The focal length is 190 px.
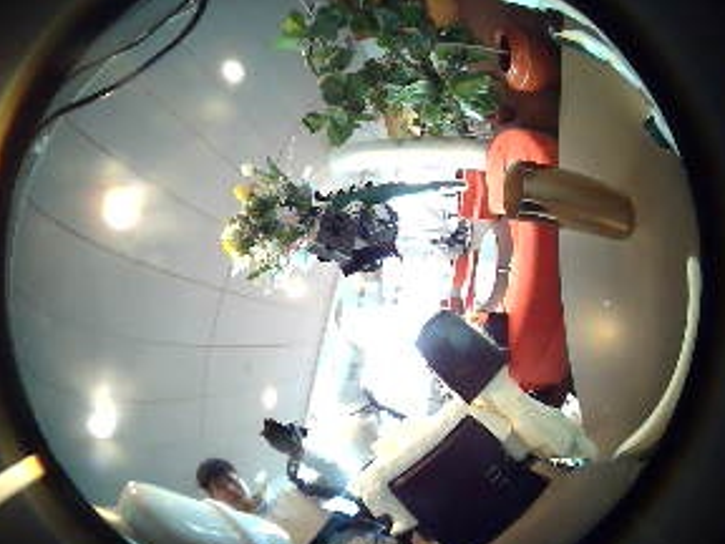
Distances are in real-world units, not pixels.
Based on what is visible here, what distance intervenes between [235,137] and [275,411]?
3902mm

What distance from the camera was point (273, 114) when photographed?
6.812 feet

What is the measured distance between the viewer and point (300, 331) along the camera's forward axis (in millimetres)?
3210

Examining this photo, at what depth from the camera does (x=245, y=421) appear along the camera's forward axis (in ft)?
6.045

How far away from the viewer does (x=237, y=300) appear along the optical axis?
6.359 feet

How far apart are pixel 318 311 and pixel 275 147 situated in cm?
306.0

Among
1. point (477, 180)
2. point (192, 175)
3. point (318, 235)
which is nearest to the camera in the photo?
point (318, 235)

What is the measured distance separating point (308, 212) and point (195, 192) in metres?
1.879

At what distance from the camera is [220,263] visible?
1.702 meters

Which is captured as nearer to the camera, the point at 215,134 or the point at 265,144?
the point at 215,134

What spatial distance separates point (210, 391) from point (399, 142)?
4.277 meters

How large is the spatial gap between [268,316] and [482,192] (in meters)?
3.625

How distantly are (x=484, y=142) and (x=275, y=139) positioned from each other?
310.1 centimetres

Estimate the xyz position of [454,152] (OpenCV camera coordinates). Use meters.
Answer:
(1.422, -1.818, 2.461)

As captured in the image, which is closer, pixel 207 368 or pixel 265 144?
pixel 207 368

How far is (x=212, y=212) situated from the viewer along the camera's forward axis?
1.554m

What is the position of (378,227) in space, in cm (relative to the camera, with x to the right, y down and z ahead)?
(2.9, -7.7, 32.9)

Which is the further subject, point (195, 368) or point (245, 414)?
point (245, 414)

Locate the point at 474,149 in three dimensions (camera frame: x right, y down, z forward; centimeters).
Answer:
(170.6, -182.8, 232.0)

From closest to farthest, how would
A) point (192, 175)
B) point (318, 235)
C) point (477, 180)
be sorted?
point (318, 235)
point (192, 175)
point (477, 180)

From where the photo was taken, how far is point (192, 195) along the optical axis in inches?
51.30

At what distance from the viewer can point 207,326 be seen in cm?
154.0

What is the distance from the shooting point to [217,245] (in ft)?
5.436
